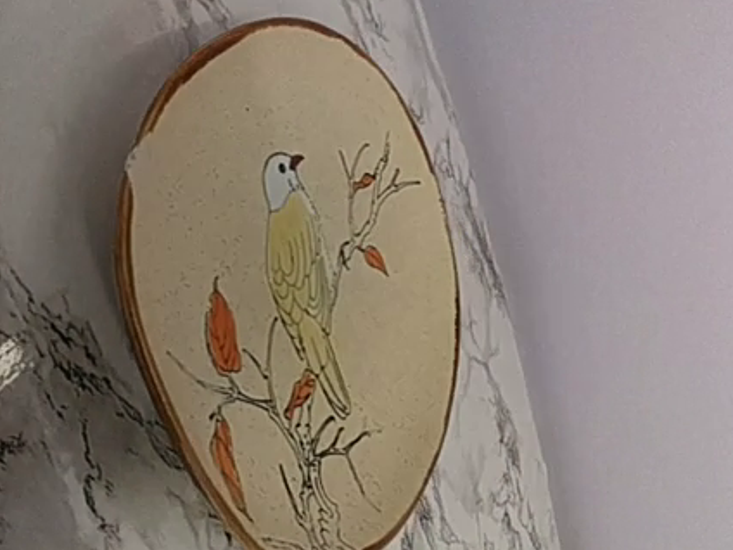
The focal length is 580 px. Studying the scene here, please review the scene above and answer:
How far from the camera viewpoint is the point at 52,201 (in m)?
0.137

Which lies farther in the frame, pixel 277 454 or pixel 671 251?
pixel 671 251

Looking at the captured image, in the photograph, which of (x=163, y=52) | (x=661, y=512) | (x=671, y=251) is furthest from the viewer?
(x=661, y=512)

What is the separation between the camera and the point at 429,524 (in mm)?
307

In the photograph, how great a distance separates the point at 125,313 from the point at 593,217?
38.2cm

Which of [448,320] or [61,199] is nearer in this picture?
[61,199]

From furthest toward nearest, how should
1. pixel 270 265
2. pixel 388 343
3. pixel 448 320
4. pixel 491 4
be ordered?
pixel 491 4
pixel 448 320
pixel 388 343
pixel 270 265

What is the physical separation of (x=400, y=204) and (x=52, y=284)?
0.170 metres

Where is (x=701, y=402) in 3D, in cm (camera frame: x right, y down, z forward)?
(30.9, 11.3, 46.8)

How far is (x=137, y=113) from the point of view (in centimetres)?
16.3

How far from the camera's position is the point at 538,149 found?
0.415 metres

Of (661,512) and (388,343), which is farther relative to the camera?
(661,512)

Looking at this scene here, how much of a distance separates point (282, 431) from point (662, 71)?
13.38 inches

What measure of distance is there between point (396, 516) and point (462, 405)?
149 millimetres

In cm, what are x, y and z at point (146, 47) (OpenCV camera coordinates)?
(-7.0, -7.2, 16.7)

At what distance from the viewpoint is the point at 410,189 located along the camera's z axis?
0.900 ft

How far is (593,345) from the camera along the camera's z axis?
48.4 centimetres

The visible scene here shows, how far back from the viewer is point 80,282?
142mm

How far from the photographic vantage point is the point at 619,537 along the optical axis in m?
0.600

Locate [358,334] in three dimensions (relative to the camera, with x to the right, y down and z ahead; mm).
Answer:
(-3, 25, 240)

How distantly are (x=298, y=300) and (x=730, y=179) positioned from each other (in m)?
0.338

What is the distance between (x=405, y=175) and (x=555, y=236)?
8.62 inches

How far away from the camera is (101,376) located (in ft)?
0.475
